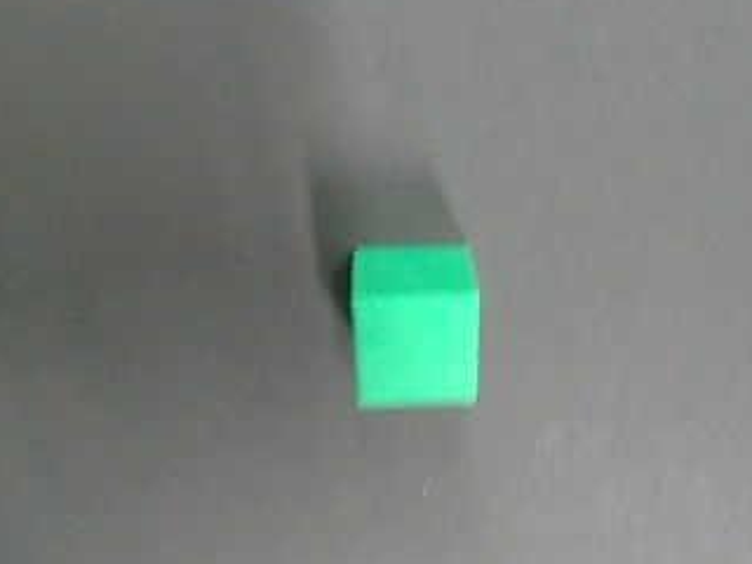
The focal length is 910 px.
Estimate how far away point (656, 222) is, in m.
0.284
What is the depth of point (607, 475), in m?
0.335
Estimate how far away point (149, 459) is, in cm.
31.5
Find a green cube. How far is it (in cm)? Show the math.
Pixel: (412, 290)
Edge pixels: (417, 245), (417, 405)
Size in pixels = 405 − 245 = 160 px
Physical size ≈ 4.9 cm
Distance from the camera = focal length × physical size / size in pixels = 910 × 4.9 / 160 = 27.9 cm
